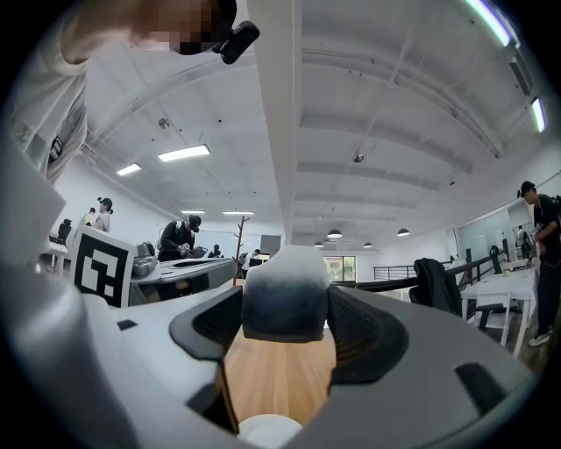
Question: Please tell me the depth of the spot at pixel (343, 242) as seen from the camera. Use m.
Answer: about 6.931m

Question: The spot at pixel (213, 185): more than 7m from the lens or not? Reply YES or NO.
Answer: NO

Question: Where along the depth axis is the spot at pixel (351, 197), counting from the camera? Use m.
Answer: about 4.582m

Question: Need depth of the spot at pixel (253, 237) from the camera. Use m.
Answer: about 5.805m

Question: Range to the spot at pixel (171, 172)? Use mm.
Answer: about 3586mm

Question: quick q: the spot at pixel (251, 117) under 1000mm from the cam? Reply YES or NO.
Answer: NO

